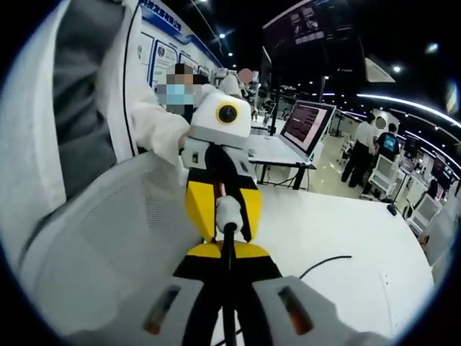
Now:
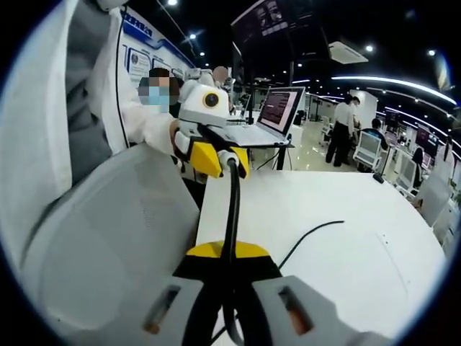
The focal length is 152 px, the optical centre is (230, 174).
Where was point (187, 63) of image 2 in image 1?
[214, 62]
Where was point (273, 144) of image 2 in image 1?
[295, 163]
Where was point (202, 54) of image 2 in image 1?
[230, 54]
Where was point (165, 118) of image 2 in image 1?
[178, 124]
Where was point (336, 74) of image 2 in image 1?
[361, 91]
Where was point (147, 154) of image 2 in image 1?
[155, 163]
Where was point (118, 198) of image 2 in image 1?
[119, 212]
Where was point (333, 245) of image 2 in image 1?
[337, 281]
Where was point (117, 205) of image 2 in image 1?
[117, 219]
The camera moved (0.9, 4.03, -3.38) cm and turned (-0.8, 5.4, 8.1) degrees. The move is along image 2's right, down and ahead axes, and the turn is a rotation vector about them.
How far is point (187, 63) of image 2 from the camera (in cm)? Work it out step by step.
In image 1: (214, 62)
Lens distortion: too large to triangulate
Estimated depth ≈ 366.0 cm
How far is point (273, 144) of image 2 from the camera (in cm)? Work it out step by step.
In image 1: (295, 163)
Lens distortion: too large to triangulate
Estimated depth ≈ 57.2 cm
